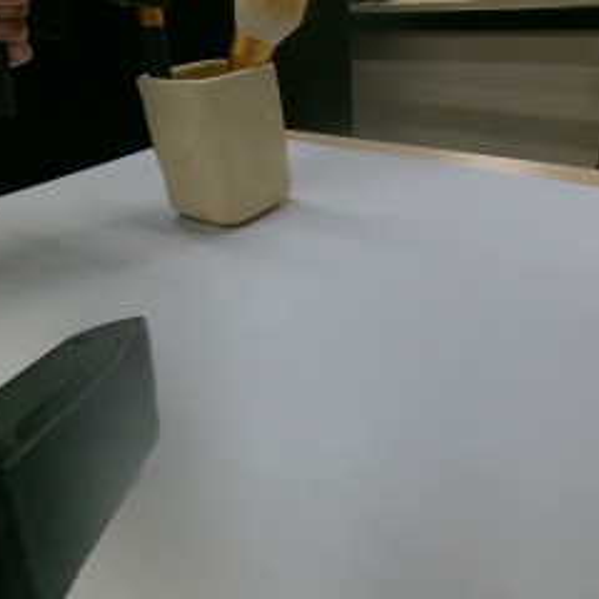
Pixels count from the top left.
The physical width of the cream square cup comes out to 9.5 centimetres.
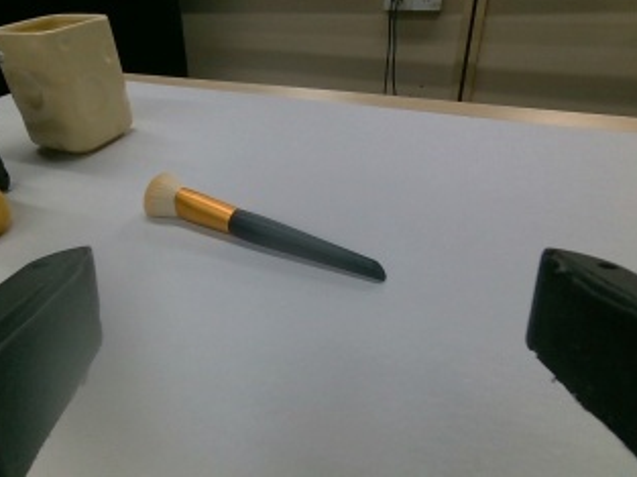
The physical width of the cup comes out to 9.4 centimetres.
